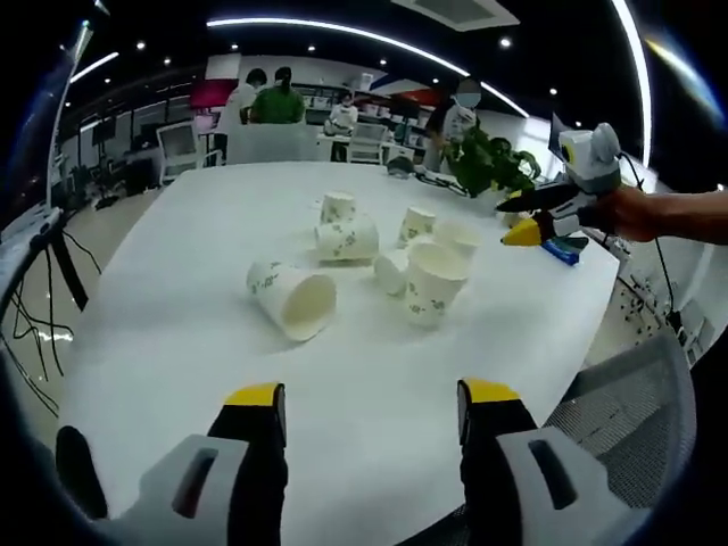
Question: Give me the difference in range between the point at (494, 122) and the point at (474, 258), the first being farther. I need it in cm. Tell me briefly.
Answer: It's 409 cm deeper.

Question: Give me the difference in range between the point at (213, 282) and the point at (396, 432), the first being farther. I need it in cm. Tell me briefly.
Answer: It's 11 cm deeper.

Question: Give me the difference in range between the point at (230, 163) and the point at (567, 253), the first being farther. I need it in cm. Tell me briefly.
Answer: It's 28 cm deeper.

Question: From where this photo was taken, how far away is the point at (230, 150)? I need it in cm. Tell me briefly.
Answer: Somewhere near 84 cm.

